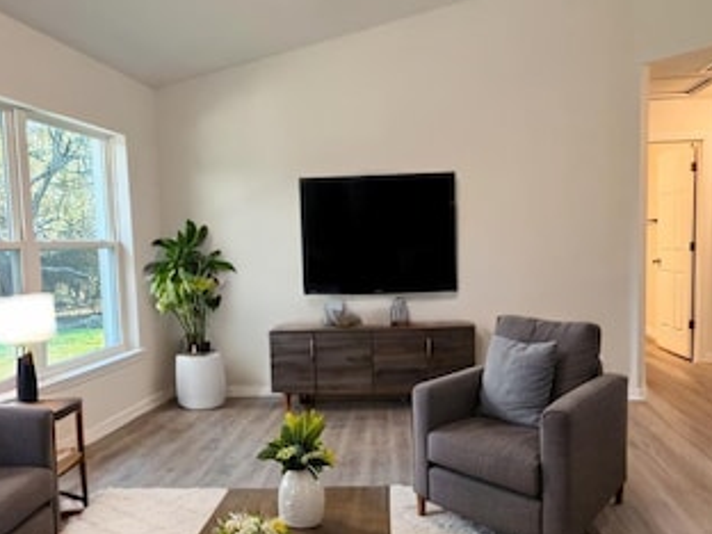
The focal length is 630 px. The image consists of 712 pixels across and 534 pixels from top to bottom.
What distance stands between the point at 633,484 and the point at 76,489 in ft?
9.80

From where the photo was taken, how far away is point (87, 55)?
14.6ft

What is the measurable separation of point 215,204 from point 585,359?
3484mm

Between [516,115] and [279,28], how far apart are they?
1.95 m

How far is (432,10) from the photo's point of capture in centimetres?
506

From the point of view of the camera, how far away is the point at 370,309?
17.0ft

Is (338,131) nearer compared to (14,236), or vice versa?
(14,236)

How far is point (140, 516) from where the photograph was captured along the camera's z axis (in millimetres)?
3037

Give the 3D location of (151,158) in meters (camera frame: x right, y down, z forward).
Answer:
(-1.68, -0.89, 5.33)

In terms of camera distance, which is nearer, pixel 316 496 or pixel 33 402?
pixel 316 496

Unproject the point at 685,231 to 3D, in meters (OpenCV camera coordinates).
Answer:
(3.37, -0.35, 6.27)

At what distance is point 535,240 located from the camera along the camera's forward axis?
501 centimetres

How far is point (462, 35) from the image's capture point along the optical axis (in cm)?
505

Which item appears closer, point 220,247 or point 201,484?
point 201,484

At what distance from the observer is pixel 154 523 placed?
2.96 metres

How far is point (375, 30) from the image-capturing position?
5160 mm

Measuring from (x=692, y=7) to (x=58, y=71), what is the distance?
429 cm

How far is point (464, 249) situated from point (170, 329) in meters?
2.60

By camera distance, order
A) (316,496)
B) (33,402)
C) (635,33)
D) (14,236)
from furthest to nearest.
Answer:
(635,33), (14,236), (33,402), (316,496)

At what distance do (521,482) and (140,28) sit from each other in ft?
11.8

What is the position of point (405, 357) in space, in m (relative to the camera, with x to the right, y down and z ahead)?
(0.39, 0.70, 4.76)

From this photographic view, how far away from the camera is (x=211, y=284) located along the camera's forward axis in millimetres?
5082

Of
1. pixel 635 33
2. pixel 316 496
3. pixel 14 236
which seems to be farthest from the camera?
pixel 635 33
